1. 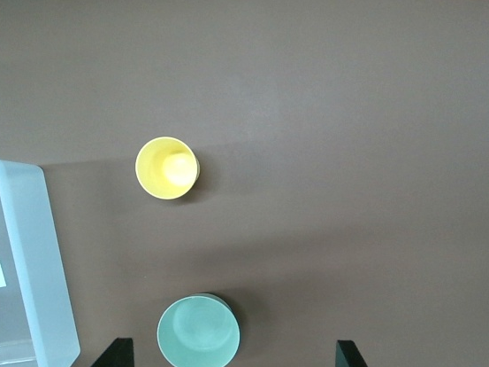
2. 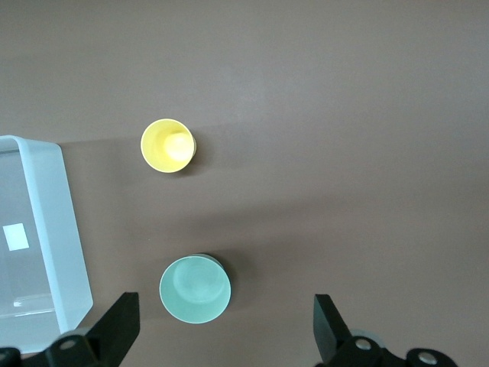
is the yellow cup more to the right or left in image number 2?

left

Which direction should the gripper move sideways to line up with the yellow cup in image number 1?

left

